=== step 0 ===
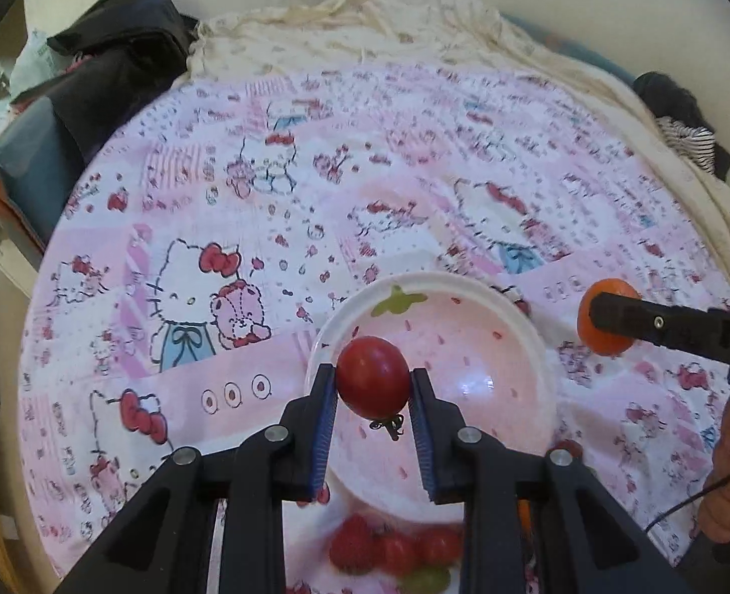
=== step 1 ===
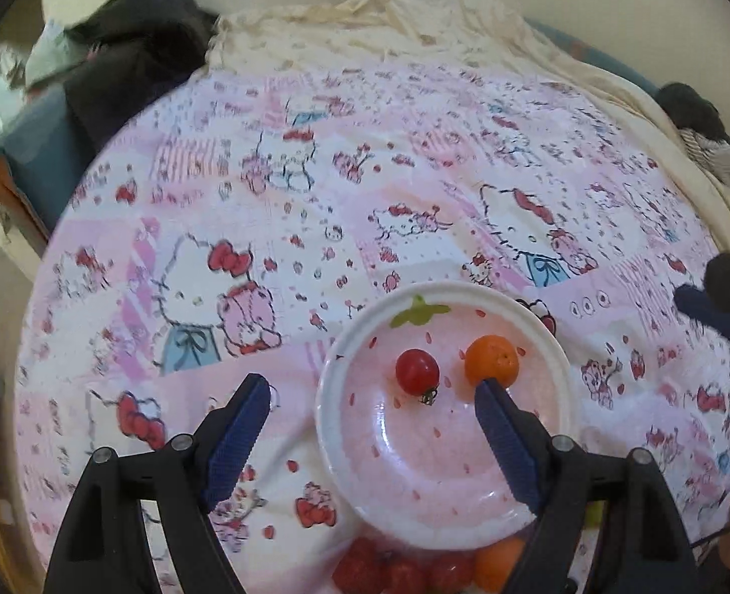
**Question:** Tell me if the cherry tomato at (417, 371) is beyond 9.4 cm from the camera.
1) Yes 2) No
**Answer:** 1)

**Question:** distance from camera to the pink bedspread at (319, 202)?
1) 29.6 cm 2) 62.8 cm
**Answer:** 1)

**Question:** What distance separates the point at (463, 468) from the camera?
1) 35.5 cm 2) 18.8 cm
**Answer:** 2)

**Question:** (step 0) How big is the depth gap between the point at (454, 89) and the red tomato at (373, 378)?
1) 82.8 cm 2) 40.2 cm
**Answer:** 2)

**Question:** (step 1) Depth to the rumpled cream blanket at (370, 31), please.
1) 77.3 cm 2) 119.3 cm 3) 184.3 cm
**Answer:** 1)

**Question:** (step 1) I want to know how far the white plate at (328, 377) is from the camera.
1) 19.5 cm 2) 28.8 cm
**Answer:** 1)

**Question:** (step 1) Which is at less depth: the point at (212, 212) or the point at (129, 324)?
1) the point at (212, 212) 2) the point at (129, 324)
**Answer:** 2)

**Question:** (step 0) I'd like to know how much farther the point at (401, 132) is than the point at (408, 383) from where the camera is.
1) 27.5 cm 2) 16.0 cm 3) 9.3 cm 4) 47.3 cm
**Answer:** 1)

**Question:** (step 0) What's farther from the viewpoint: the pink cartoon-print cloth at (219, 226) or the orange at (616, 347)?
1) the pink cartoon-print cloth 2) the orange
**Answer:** 1)

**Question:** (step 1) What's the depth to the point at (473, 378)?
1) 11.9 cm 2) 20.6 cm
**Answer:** 2)

